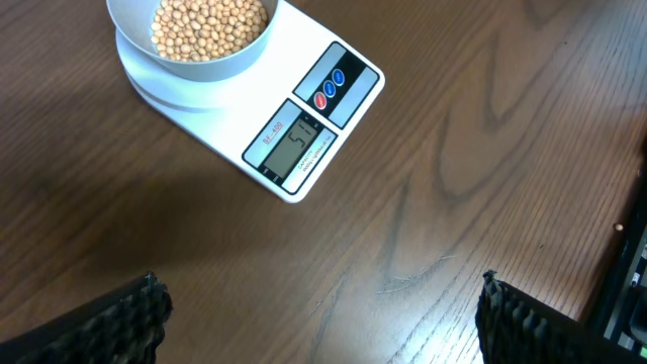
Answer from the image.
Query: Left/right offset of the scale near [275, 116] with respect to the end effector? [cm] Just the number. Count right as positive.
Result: -4
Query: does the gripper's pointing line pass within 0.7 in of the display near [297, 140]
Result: no
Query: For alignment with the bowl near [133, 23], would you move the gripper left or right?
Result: left
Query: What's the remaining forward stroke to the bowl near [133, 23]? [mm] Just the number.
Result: 190
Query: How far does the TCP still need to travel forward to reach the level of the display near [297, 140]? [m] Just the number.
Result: 0.20
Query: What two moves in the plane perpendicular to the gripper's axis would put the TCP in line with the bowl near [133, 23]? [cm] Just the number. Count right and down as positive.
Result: -14, -7
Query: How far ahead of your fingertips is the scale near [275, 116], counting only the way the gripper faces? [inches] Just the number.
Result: 8
